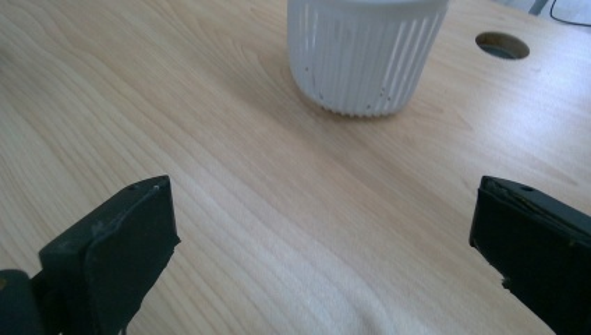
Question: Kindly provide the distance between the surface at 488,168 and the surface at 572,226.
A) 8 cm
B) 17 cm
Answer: B

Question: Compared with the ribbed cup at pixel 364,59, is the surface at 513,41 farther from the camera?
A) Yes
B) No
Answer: A

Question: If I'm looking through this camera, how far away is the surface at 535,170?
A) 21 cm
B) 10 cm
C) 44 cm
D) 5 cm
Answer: A

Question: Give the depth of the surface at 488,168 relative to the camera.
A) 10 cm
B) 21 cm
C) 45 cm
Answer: B

